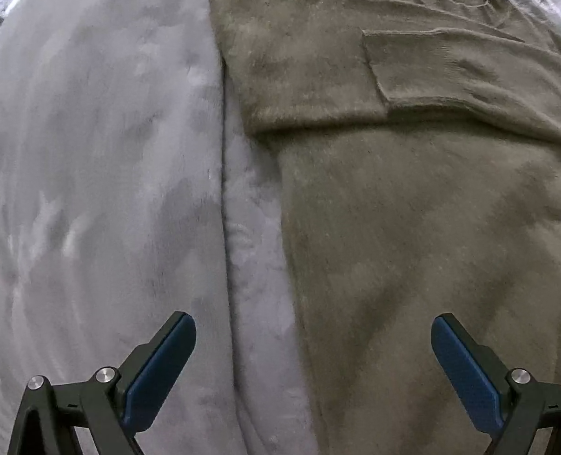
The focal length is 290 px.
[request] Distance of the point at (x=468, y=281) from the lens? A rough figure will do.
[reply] 15 cm
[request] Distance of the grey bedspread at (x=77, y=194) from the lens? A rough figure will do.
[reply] 15 cm
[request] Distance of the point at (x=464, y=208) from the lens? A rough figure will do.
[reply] 16 cm
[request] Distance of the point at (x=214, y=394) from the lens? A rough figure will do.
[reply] 14 cm
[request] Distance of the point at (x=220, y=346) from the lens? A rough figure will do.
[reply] 15 cm
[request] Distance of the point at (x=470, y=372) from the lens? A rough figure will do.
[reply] 7 cm
